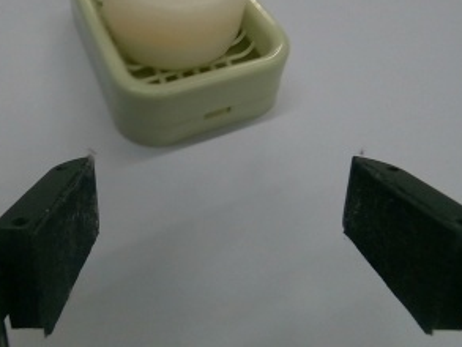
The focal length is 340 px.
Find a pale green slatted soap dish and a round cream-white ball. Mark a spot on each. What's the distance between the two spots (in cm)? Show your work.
Pale green slatted soap dish: at (169, 106), depth ≈ 14.2 cm
Round cream-white ball: at (174, 8), depth ≈ 14.0 cm
Difference across the image ≈ 4.0 cm
Depth difference = 14.2 - 14.0 = 0.2 cm
Straight-line distance = √(difference across the image² + depth difference²) = √(4.0² + 0.2²) = 4.0 cm
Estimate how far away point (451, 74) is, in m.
0.20
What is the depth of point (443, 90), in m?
0.19
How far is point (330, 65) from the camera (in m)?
0.20
